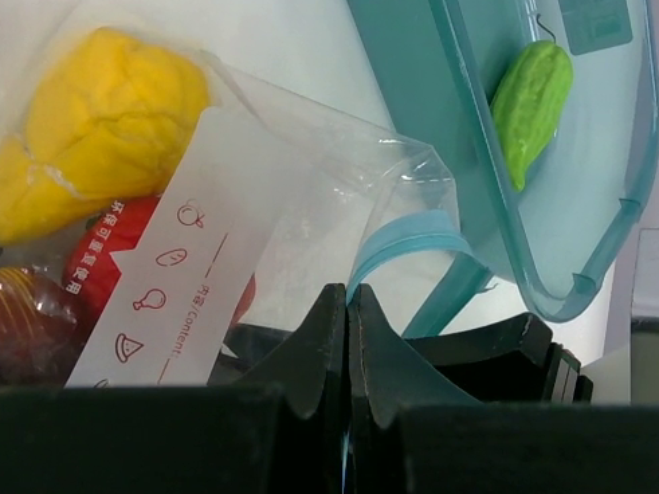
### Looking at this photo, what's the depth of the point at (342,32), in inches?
11.6 in

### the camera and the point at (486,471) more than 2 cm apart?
Yes

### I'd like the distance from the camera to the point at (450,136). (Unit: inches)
11.1 in

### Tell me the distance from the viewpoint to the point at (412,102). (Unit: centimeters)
29.4 cm

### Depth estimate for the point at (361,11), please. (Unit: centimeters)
28.4 cm

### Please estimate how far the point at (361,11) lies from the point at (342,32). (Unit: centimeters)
1.7 cm

